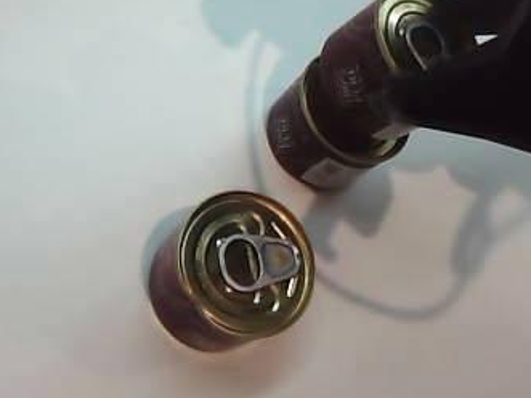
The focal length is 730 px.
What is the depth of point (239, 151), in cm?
32.1
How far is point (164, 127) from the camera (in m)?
0.310
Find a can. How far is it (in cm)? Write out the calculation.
Position in the image: (233, 272)
Endpoints: (174, 336), (293, 217)
Apparent span = sqrt((293 - 174)^2 + (336 - 217)^2) = 168 px
True span ≈ 6.2 cm
Distance from the camera = focal length * true span / apparent span = 730 * 6.2 / 168 = 26.9 cm
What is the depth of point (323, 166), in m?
0.304
